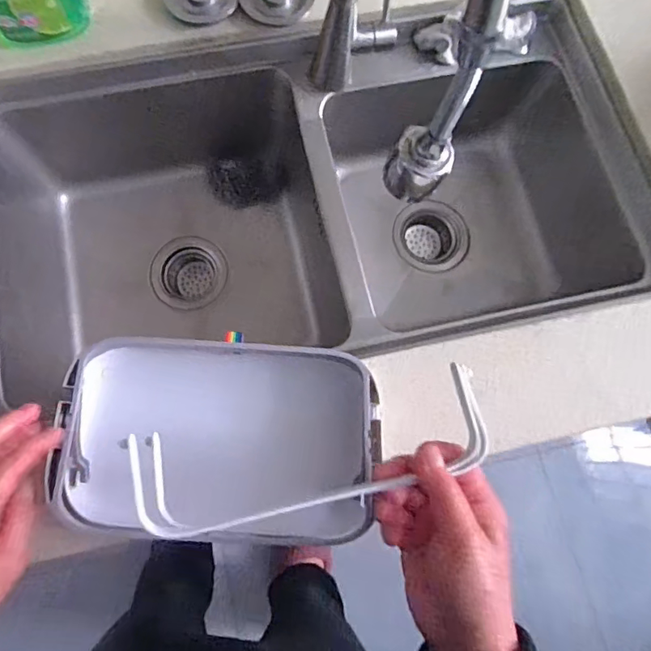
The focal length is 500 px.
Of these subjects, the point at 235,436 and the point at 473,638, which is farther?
the point at 235,436

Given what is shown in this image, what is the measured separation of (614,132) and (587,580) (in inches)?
39.90

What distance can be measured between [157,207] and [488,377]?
496mm

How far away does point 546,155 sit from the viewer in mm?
674

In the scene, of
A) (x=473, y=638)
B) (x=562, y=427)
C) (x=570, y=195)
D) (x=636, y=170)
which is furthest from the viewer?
(x=570, y=195)

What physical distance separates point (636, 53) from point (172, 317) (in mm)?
665

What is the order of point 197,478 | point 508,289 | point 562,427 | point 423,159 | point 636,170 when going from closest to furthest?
point 423,159 < point 197,478 < point 562,427 < point 636,170 < point 508,289

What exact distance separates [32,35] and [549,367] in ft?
2.023

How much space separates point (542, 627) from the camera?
120.9cm

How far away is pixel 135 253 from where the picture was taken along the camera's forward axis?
26.82 inches

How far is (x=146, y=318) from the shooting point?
2.198ft

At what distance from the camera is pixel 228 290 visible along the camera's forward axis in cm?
69.9

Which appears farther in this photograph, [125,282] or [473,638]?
[125,282]

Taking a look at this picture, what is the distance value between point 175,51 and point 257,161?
0.192m

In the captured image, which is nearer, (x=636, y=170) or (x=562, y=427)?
(x=562, y=427)

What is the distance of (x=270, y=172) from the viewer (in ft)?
2.278

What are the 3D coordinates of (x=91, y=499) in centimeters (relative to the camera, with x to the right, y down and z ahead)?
(-19.3, 14.1, 41.0)

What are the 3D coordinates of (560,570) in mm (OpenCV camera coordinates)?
(506, 528, 1205)

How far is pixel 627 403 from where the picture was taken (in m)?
0.498

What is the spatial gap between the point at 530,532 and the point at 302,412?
0.992m

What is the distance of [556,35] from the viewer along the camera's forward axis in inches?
23.24

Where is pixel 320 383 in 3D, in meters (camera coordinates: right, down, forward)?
(-0.007, 0.051, 0.462)

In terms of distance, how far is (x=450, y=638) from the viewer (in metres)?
0.318
